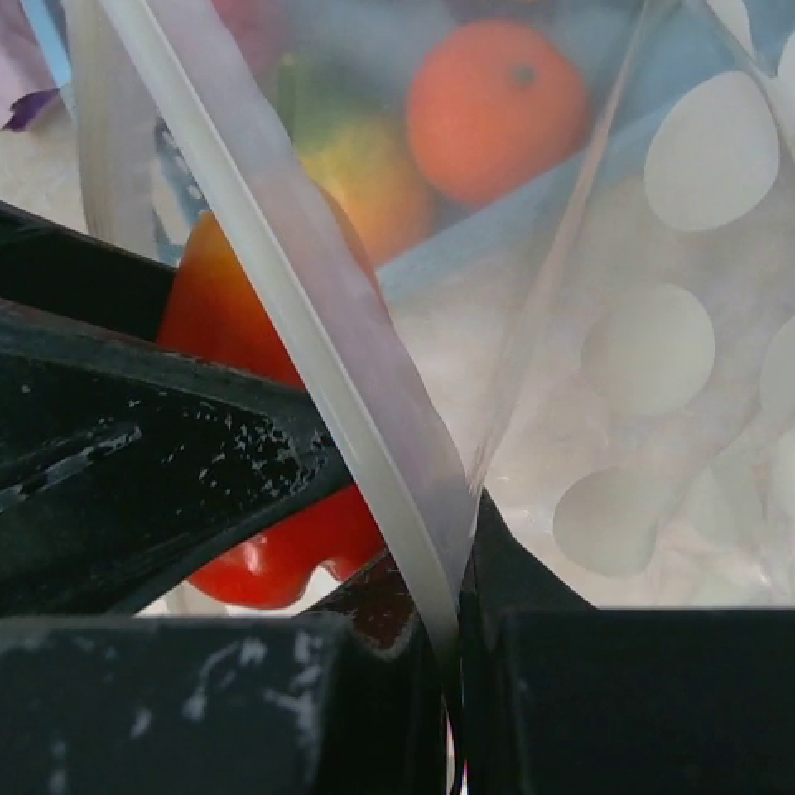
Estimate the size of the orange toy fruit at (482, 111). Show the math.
Actual span ~ 8.0 cm
Endpoints: (414, 152), (567, 60)
Span in pixels = sqrt((567 - 414)**2 + (152 - 60)**2) = 179 px
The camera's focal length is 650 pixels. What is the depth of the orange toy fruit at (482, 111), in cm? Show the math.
Distance from the camera = focal length * actual span / span in pixels = 650 * 8.0 / 179 = 29.1 cm
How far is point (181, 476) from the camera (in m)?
0.09
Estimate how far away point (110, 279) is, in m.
0.14
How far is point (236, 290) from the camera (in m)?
0.12
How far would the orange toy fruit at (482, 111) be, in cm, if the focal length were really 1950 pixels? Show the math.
Distance from the camera = focal length * actual span / span in pixels = 1950 * 8.0 / 179 = 87.2 cm
